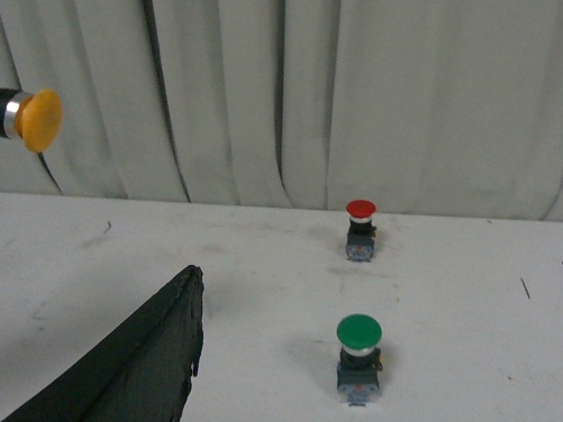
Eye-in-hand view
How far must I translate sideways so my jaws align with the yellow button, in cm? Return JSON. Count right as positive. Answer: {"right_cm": -18.2}
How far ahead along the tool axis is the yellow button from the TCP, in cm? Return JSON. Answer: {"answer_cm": 16.3}
